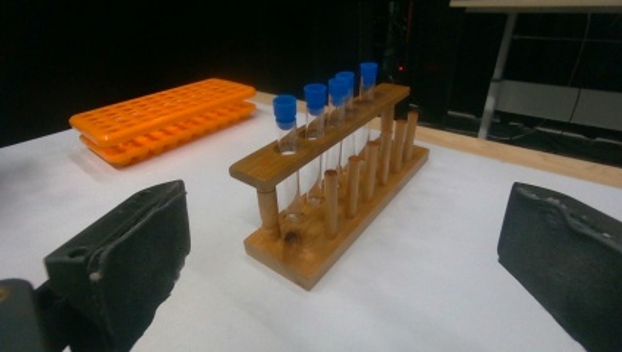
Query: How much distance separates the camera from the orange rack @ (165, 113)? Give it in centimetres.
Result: 43.9 cm.
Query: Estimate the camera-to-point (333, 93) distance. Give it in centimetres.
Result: 26.2 cm.
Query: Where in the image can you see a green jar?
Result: This photo doesn't show any green jar.
